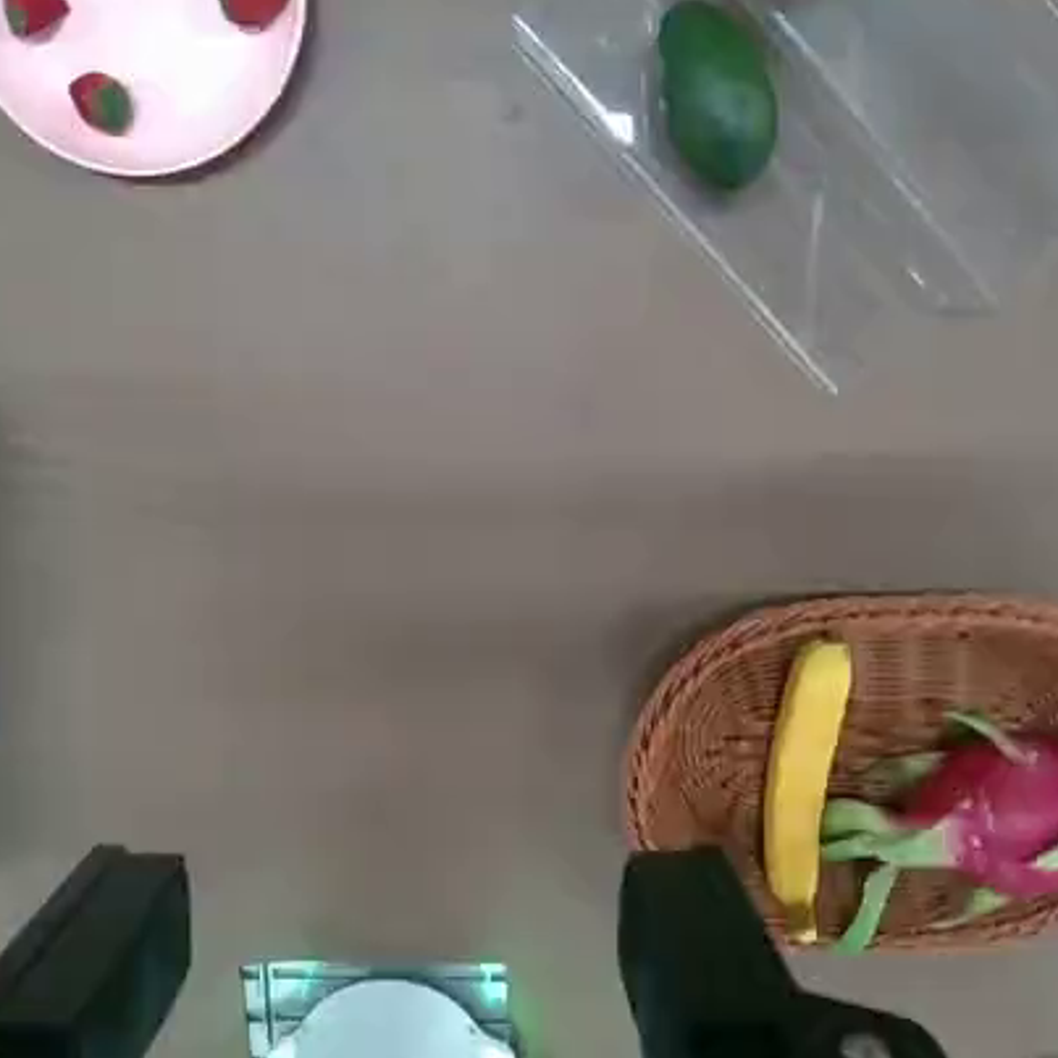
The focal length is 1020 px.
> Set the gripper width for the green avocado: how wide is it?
Around 2.2 inches across.
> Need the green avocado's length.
around 3.6 inches
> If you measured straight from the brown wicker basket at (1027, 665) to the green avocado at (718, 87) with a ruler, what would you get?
About 16.3 inches, straight-line.
